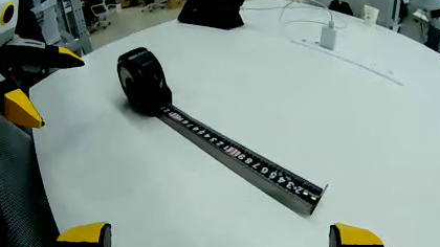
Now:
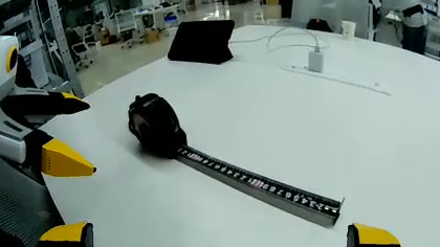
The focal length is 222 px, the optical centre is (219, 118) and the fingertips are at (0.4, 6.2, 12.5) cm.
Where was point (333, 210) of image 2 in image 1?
[313, 197]
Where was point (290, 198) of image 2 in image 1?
[266, 174]
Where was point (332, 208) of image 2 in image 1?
[312, 195]
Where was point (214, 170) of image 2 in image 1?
[192, 131]
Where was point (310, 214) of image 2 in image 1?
[285, 196]
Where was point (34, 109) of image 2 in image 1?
[28, 60]
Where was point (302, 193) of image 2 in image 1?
[280, 170]
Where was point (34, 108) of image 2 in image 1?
[27, 59]
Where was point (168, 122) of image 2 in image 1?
[151, 78]
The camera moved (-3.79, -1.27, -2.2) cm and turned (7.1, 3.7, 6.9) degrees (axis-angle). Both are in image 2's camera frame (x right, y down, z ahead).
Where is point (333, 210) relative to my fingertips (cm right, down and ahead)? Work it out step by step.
Same point in image 1: (313, 197)
Lens distortion: too large to triangulate
Estimated depth ~ 19.6 cm
Right of the camera ~ 11.9 cm
Down from the camera ~ 9.7 cm
From the fingertips = (right, down, depth) - fingertips = (11.9, 9.7, 19.6) - (0.4, 6.2, 12.5) = (11.5, 3.5, 7.1) cm
Would closing now pinch that exact spot? no
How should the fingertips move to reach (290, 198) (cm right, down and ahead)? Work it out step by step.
Same point in image 1: (266, 174)
Lens distortion: too large to triangulate
Estimated depth ~ 22.3 cm
Right of the camera ~ 7.7 cm
Down from the camera ~ 8.7 cm
From the fingertips = (right, down, depth) - fingertips = (7.7, 8.7, 22.3) - (0.4, 6.2, 12.5) = (7.3, 2.5, 9.8) cm
Would closing now pinch that exact spot? no
